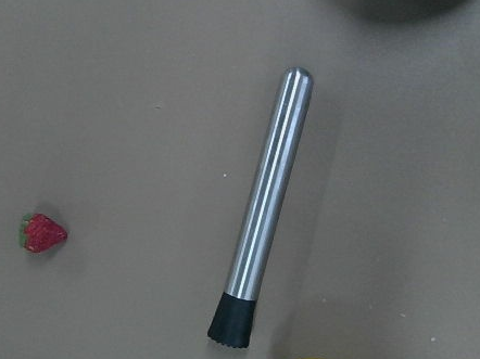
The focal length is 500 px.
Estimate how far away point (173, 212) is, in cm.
40.3
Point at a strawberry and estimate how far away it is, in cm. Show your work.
Pixel: (39, 233)
Endpoints: (20, 233), (66, 233)
Apparent size = 66 - 20 = 46 px
Actual size ≈ 3.6 cm
Depth = focal length × actual size / apparent size = 500 × 3.6 / 46 = 39.1 cm
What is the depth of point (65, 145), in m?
0.432
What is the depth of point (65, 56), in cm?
43.6
